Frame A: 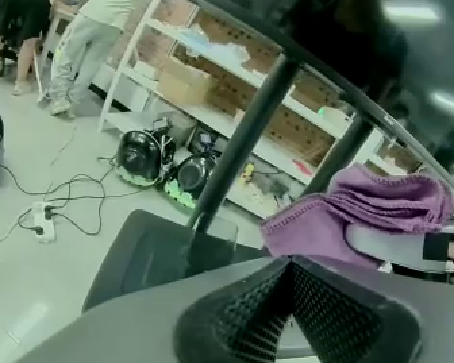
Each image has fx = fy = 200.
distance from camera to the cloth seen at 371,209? 11 centimetres
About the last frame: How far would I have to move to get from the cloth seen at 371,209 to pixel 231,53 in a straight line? 158 centimetres
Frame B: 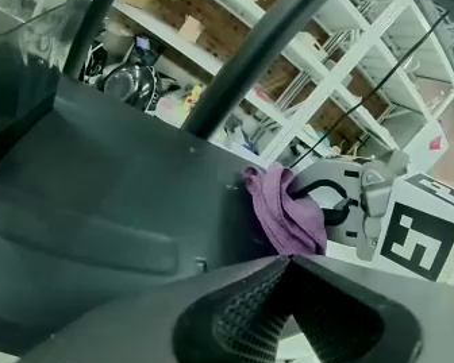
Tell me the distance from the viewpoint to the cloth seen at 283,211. 21 centimetres
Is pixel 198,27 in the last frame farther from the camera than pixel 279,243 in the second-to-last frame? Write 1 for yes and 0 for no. 1
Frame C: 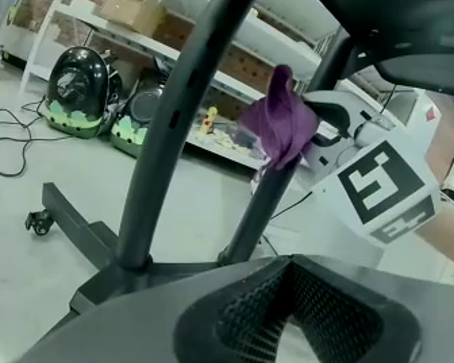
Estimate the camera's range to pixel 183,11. 141 centimetres
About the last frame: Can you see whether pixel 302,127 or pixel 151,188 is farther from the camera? pixel 151,188
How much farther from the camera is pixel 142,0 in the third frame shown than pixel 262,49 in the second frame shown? 67 centimetres
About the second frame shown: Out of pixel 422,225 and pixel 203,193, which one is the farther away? pixel 203,193
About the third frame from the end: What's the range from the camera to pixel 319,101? 177 centimetres
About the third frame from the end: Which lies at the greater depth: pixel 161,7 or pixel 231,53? pixel 161,7
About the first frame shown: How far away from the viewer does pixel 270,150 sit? 163 centimetres
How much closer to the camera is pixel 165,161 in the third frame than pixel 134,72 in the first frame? 128 centimetres
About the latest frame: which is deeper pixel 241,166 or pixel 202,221 pixel 241,166
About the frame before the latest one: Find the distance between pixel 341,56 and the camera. 146 centimetres
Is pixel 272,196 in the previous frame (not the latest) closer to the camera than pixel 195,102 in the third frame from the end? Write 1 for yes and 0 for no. 1
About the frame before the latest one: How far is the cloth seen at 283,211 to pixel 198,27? 141 centimetres
